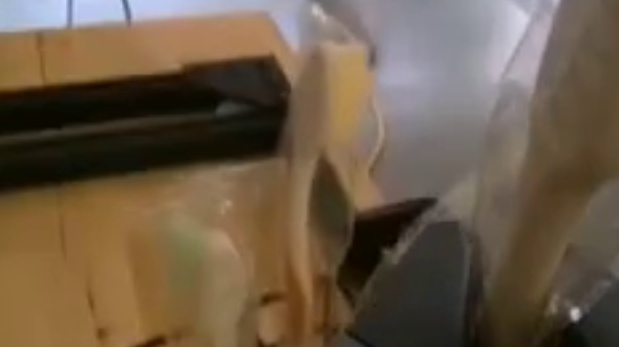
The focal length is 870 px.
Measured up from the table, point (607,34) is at two hundred seventy-seven millimetres.
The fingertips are two hundred thirty-five millimetres off the table.
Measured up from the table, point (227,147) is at zero millimetres.
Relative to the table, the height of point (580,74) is two hundred seventy-three millimetres.
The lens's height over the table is three hundred eight millimetres.
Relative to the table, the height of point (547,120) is two hundred sixty-eight millimetres.
